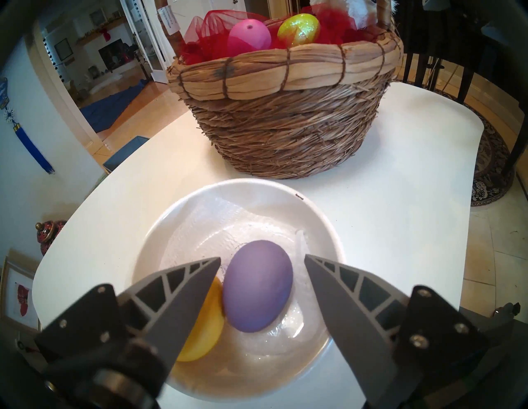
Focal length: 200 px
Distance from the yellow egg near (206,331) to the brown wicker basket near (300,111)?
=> 0.156 meters.
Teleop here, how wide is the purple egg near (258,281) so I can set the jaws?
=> 0.039 meters.
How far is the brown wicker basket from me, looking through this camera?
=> 0.145 meters.
